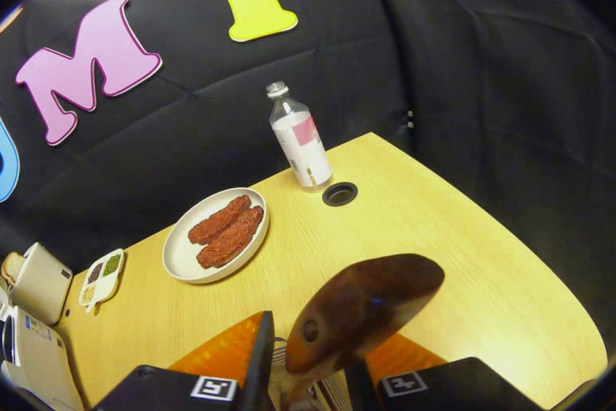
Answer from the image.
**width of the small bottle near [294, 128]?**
It measures about 0.060 m.

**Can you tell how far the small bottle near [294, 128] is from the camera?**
Estimated at 0.354 m.

